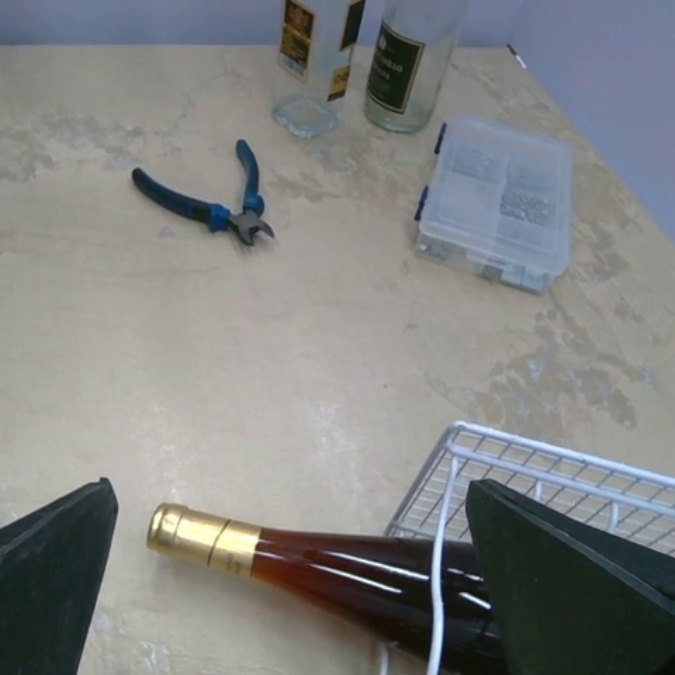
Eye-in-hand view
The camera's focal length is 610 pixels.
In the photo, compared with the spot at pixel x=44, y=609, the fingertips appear higher.
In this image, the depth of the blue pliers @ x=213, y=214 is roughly 0.55 m.
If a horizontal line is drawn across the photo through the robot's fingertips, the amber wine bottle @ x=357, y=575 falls below it.
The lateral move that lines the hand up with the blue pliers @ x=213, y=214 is 0.07 m to the left.
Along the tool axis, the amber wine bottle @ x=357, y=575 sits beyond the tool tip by 0.08 m.
